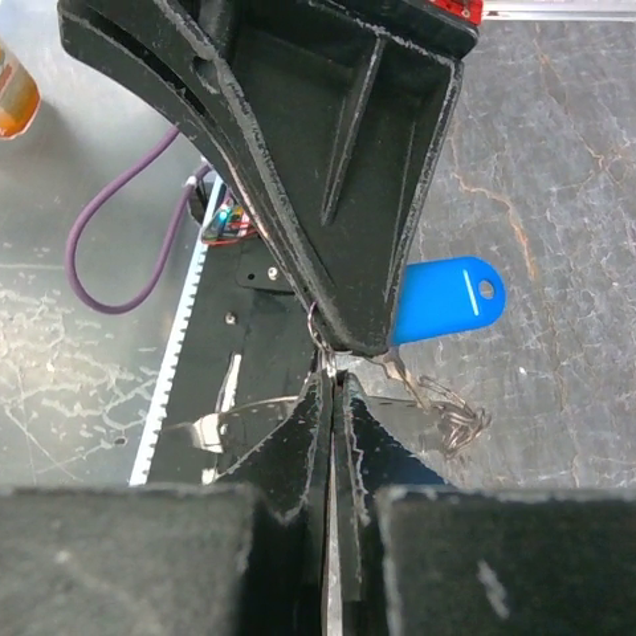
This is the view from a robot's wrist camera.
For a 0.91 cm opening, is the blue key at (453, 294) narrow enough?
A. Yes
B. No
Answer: B
